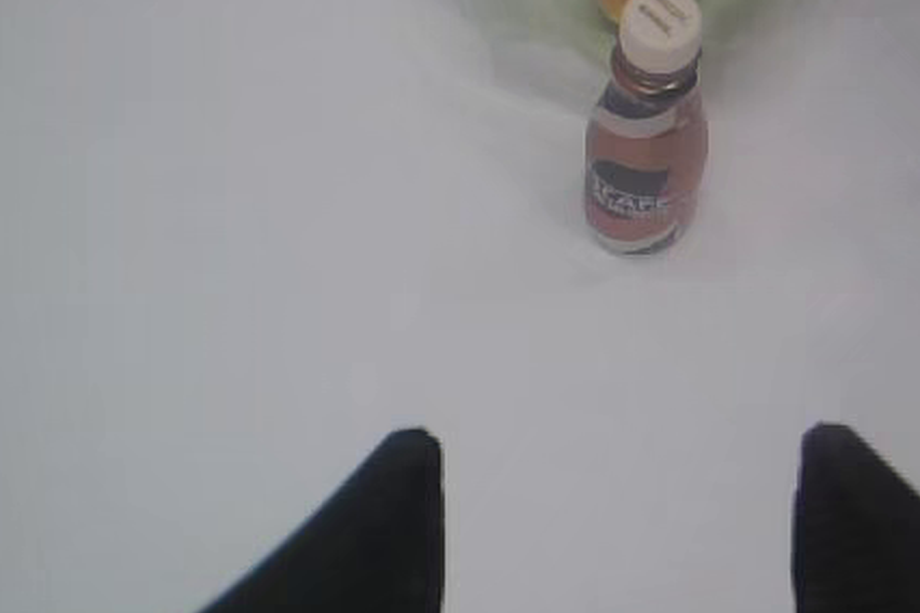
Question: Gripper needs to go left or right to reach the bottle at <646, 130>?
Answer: right

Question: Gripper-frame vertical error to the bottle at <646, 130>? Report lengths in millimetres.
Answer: down by 52 mm

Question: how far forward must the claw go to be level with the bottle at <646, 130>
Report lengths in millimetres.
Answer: 333 mm

